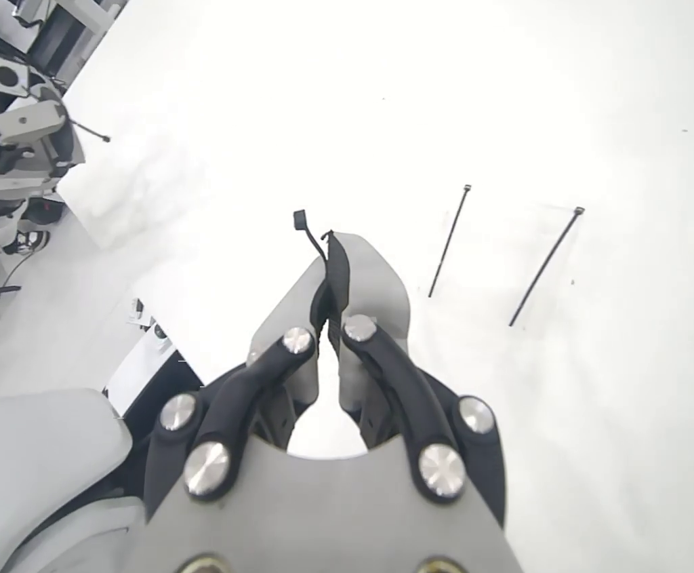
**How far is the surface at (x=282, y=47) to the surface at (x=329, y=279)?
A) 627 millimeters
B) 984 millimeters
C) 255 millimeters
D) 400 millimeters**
D

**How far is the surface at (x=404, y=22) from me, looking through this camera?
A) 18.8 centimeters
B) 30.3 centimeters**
B

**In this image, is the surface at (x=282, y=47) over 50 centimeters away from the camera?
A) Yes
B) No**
B

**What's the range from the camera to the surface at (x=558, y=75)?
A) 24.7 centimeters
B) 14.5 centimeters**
A

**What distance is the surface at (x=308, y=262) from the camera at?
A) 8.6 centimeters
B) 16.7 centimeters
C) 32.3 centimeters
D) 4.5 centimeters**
C

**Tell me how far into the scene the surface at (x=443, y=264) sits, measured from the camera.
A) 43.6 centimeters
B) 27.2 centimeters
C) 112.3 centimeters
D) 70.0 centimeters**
B

